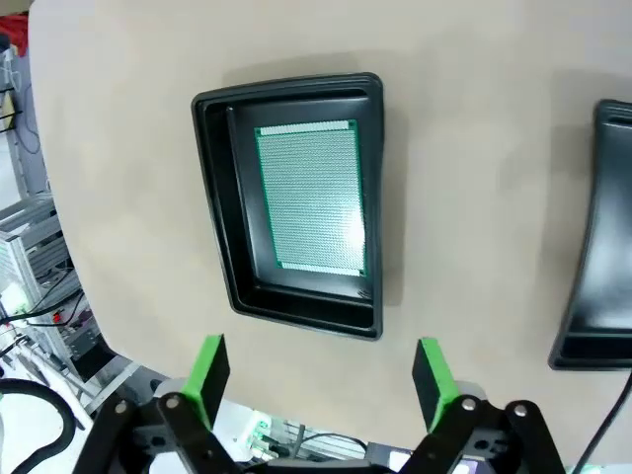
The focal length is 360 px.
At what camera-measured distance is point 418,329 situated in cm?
28.0

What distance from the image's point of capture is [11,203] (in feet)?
6.809

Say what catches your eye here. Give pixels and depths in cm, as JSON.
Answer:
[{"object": "BCB", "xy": [311, 197], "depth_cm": 26.3}]

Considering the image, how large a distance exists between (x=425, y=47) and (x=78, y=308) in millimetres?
2077

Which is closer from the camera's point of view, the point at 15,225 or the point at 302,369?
the point at 302,369

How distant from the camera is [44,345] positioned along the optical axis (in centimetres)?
119.7

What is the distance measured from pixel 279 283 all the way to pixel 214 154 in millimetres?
127

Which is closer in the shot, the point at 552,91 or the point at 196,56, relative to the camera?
the point at 552,91

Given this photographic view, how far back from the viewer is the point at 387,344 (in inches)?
11.73

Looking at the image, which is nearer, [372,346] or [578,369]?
[578,369]

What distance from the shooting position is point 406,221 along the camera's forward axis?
245 millimetres

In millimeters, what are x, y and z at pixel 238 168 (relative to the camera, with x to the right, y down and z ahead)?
(-63, -63, 276)

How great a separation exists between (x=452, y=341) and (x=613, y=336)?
0.144 m

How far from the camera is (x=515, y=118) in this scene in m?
0.185

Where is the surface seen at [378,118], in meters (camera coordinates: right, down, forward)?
(0.035, -0.072, 0.189)

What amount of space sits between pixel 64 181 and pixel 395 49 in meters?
0.440

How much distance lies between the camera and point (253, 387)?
40.5 centimetres

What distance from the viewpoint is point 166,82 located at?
0.877 ft
